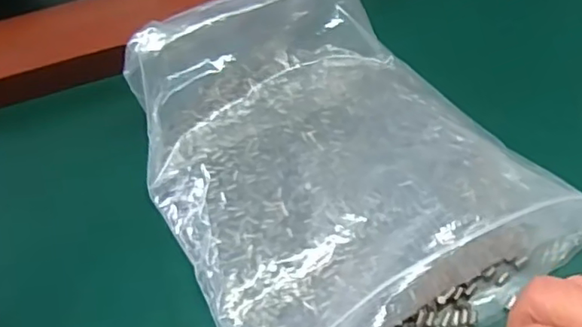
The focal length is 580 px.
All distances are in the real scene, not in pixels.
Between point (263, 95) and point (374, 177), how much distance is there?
3.71 inches

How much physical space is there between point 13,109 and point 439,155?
0.506 metres

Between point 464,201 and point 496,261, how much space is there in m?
0.038

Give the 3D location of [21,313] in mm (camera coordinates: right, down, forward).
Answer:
(-294, 163, 657)

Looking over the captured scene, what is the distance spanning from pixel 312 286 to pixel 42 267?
1.597ft

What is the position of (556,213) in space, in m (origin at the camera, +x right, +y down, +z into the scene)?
(0.129, 0.024, 0.279)

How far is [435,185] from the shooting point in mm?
328

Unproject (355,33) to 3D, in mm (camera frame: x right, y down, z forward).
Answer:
(45, -90, 396)

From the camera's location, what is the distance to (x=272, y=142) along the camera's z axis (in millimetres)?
366

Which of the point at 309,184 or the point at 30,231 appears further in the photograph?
the point at 30,231

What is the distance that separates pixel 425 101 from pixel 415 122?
17 mm

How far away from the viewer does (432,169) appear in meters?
0.335

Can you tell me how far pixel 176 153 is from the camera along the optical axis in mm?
353

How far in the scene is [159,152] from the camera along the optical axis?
13.79 inches

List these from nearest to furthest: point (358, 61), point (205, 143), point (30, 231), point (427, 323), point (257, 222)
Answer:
point (427, 323), point (257, 222), point (205, 143), point (358, 61), point (30, 231)

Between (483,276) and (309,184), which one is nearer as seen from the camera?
(483,276)

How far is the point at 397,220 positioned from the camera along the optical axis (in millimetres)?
317

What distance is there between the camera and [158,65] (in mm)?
349

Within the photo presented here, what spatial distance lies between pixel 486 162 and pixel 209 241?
0.160 m

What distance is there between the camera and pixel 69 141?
709 mm

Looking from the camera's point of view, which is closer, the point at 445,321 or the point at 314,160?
the point at 445,321

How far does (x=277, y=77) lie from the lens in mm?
389

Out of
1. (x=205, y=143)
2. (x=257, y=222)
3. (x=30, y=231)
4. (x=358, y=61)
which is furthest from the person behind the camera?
(x=30, y=231)
